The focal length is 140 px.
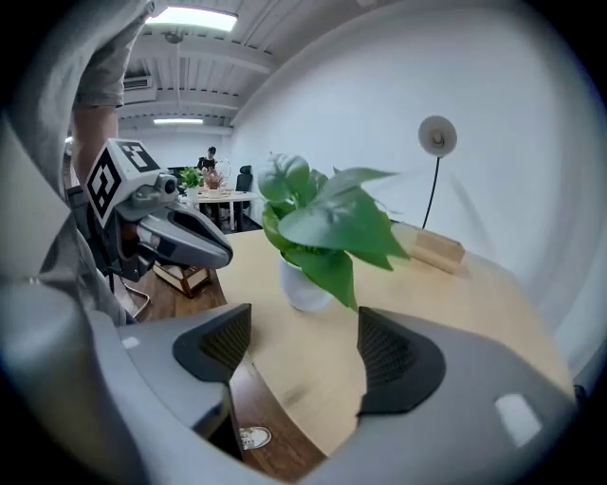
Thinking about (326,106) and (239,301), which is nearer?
(239,301)

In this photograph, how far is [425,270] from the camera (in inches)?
12.57

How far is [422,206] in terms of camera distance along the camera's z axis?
0.691 meters

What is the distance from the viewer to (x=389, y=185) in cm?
82.3

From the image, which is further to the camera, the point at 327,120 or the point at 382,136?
the point at 327,120

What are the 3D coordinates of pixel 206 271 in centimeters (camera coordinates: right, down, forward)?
(-91.1, 29.8, 116.7)

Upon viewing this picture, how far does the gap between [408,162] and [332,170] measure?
1.989ft

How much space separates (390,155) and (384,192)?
24.8cm

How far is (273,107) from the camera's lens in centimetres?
161.6

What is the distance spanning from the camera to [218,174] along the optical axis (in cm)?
101.4

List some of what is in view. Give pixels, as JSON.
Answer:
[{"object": "pot", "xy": [304, 283]}]

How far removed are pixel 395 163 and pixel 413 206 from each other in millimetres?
302

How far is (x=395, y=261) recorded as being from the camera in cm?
35.6

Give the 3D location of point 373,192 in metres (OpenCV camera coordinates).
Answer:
(0.480, -0.326, 0.919)

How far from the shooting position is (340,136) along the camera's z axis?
1005mm

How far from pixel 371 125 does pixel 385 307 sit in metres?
1.141

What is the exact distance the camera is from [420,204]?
0.697 metres

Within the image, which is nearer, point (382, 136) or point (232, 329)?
point (232, 329)
